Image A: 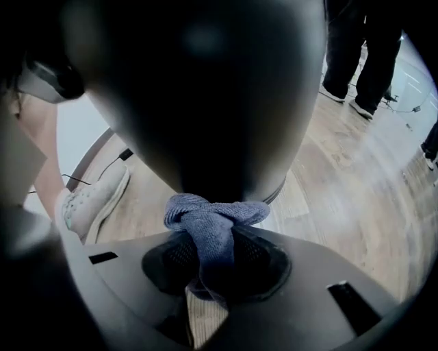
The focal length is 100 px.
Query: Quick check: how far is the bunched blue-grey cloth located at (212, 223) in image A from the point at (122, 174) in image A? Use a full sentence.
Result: The Euclidean distance from the bunched blue-grey cloth located at (212, 223) in image A to the point at (122, 174) in image A measures 31.9 centimeters.
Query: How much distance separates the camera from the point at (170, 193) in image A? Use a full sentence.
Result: From the lens, the point at (170, 193) in image A is about 19.4 centimeters away.
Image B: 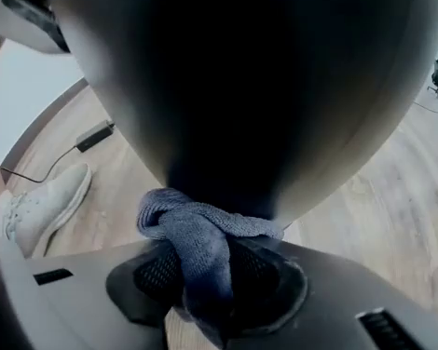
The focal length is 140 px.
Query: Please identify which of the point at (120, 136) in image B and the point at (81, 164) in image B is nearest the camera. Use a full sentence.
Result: Between the point at (120, 136) in image B and the point at (81, 164) in image B, the lens is nearest to the point at (81, 164) in image B.
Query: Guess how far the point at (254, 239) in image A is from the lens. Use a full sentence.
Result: The point at (254, 239) in image A sits 5.2 centimeters from the camera.
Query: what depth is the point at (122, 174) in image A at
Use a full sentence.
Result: The distance from the camera to the point at (122, 174) in image A is 23.3 centimeters.
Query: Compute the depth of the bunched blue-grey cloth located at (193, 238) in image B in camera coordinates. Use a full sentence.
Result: The scene depth at the bunched blue-grey cloth located at (193, 238) in image B is 6.1 centimeters.
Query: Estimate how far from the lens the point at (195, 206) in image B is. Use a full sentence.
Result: The range from the camera to the point at (195, 206) in image B is 6.6 centimeters.
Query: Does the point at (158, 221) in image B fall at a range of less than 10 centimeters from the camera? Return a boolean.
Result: true
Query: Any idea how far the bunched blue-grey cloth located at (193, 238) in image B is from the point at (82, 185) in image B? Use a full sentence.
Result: A string stretched from the bunched blue-grey cloth located at (193, 238) in image B to the point at (82, 185) in image B would measure 32.0 centimeters.
